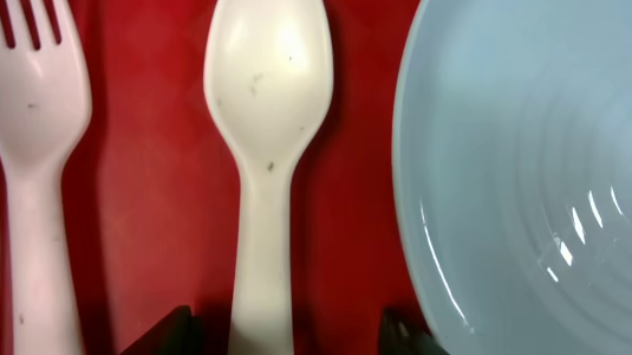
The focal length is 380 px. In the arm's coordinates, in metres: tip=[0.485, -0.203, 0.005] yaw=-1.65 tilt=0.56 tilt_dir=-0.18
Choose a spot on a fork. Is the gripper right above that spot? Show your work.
Fork: pixel (31, 154)
Going straight down, the gripper lands at: (286, 326)
Error right in the image ≈ -0.065 m
Error up in the image ≈ 0.042 m
Image right, in the arm's axes = (cos(yaw), sin(yaw)) = (cos(-1.65), sin(-1.65)) = (-0.079, -0.997)
Image up, in the arm's axes = (-sin(yaw), cos(yaw)) = (0.997, -0.079)
Move = error right × image right + error up × image up = -0.065 × (-0.079, -0.997) + 0.042 × (0.997, -0.079) = (0.047, 0.061) m
Target = tip + move = (0.485, -0.203) + (0.047, 0.061) = (0.532, -0.142) m
Distance to move = √(0.047² + 0.061²) = 0.077 m
Lined up (within 0.02 m)? 0.077 ≥ 0.02, so no
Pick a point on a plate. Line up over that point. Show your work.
Plate: pixel (549, 154)
Going straight down, the gripper lands at: (286, 326)
Error right in the image ≈ 0.078 m
Error up in the image ≈ 0.047 m
Image right, in the arm's axes = (cos(yaw), sin(yaw)) = (cos(-1.65), sin(-1.65)) = (-0.079, -0.997)
Image up, in the arm's axes = (-sin(yaw), cos(yaw)) = (0.997, -0.079)
Move = error right × image right + error up × image up = 0.078 × (-0.079, -0.997) + 0.047 × (0.997, -0.079) = (0.041, -0.081) m
Target = tip + move = (0.485, -0.203) + (0.041, -0.081) = (0.526, -0.284) m
Distance to move = √(0.041² + (-0.081)²) = 0.091 m
Lined up before moving (within 0.02 m)? 0.091 ≥ 0.02, so no
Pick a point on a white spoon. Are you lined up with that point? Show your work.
White spoon: pixel (267, 154)
Going straight down, the gripper lands at: (286, 326)
Error right in the image ≈ -0.005 m
Error up in the image ≈ 0.043 m
Image right, in the arm's axes = (cos(yaw), sin(yaw)) = (cos(-1.65), sin(-1.65)) = (-0.079, -0.997)
Image up, in the arm's axes = (-sin(yaw), cos(yaw)) = (0.997, -0.079)
Move = error right × image right + error up × image up = -0.005 × (-0.079, -0.997) + 0.043 × (0.997, -0.079) = (0.043, 0.002) m
Target = tip + move = (0.485, -0.203) + (0.043, 0.002) = (0.528, -0.201) m
Distance to move = √(0.043² + 0.002²) = 0.043 m
Lined up (within 0.02 m)? 0.043 ≥ 0.02, so no
